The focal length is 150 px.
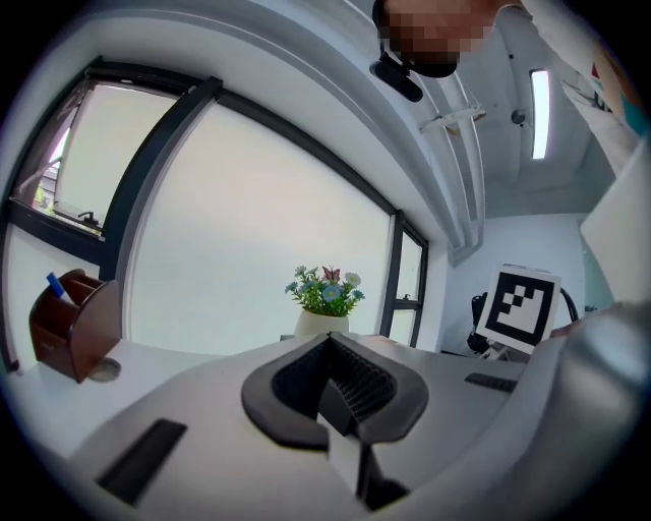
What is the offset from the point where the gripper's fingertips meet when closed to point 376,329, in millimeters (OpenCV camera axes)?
(434, 559, 1125)

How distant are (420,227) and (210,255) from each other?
1.93 meters

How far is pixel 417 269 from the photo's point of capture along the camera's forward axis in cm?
179.2

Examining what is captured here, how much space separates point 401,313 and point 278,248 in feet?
4.85

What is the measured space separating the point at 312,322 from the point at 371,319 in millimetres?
1052

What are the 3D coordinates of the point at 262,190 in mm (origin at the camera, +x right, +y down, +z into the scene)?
(-304, -329, 674)

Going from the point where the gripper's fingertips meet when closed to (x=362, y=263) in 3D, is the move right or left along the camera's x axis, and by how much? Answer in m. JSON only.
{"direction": "right", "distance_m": 0.264}

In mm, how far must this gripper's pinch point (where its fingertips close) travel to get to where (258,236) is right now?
656

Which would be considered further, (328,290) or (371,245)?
(371,245)

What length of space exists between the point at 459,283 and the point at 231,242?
3155mm

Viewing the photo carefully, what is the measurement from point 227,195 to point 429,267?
2225 millimetres

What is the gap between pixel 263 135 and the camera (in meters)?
0.66

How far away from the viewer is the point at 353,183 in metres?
1.07

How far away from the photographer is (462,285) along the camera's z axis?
2.10 metres

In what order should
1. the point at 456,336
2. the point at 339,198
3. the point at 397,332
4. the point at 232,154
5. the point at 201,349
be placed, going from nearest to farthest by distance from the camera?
the point at 201,349 → the point at 232,154 → the point at 339,198 → the point at 397,332 → the point at 456,336

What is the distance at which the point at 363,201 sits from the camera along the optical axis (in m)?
1.16

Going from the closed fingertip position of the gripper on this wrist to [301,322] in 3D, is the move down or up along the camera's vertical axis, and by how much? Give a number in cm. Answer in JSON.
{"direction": "down", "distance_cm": 8.3}

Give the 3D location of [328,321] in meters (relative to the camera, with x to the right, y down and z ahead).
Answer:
(0.004, 0.129, 0.307)

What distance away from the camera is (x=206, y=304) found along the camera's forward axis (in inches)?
20.29

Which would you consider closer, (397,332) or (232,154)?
(232,154)

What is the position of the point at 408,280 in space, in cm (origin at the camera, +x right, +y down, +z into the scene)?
(93.3, 24.2, 161.2)

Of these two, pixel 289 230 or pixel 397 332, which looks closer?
pixel 289 230

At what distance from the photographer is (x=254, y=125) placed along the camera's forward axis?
62.3 centimetres

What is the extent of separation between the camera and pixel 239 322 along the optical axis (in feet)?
1.95

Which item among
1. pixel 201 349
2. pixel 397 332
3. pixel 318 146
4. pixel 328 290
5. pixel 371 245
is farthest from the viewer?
pixel 397 332

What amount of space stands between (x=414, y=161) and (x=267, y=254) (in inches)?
50.81

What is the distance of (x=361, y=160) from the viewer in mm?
895
